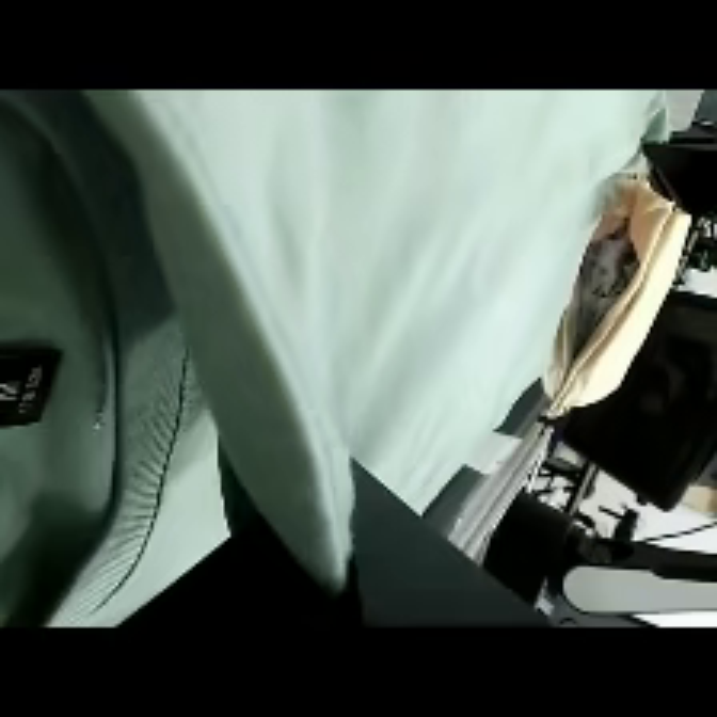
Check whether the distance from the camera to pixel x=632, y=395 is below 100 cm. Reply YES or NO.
NO
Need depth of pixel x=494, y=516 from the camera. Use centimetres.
Pixel x=494, y=516 sits about 84.5 cm away.
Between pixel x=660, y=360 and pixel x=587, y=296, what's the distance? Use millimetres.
It's about 967 mm.
